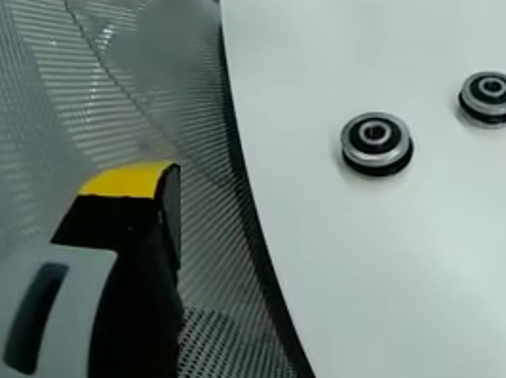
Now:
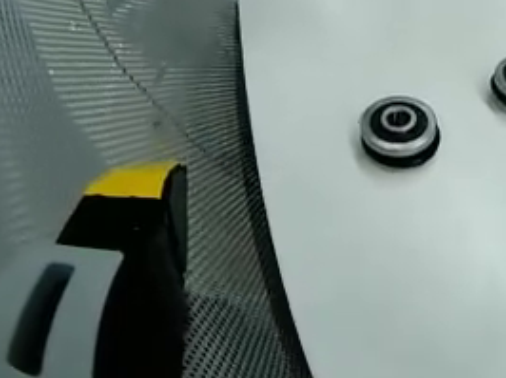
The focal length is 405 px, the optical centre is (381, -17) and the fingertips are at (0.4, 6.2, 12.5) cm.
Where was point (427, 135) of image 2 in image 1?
[401, 147]
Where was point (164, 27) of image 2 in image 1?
[154, 52]
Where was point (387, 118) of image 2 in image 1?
[364, 132]
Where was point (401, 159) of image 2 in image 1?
[378, 169]
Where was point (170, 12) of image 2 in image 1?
[158, 37]
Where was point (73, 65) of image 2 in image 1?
[74, 91]
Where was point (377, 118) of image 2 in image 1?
[355, 132]
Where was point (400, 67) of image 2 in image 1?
[374, 84]
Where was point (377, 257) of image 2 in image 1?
[361, 257]
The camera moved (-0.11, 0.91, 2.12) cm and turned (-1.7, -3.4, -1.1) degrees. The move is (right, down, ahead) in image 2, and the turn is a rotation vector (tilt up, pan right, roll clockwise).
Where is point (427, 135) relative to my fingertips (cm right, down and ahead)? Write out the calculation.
Same point in image 1: (401, 147)
Lens distortion: small
Corrected for the turn = (401, 147) rotated by (1.7, 3.4, 1.1) degrees = (422, 134)
Disparity in x = 422 - 427 = -5 px, too small to triangulate
Depth ≈ 20.4 cm
Right of the camera ≈ 2.4 cm
Down from the camera ≈ 8.1 cm
Offset = (right, down, depth) - fingertips = (2.4, 8.1, 20.4) - (0.4, 6.2, 12.5) = (2.0, 1.9, 7.9) cm
Would closing now pinch that exact spot? no
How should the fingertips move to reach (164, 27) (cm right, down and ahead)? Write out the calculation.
Same point in image 1: (154, 52)
Lens distortion: too large to triangulate
Depth ≈ 25.1 cm
Right of the camera ≈ -15.0 cm
Down from the camera ≈ 3.1 cm
Offset = (right, down, depth) - fingertips = (-15.0, 3.1, 25.1) - (0.4, 6.2, 12.5) = (-15.4, -3.1, 12.6) cm
Would closing now pinch that exact spot? no
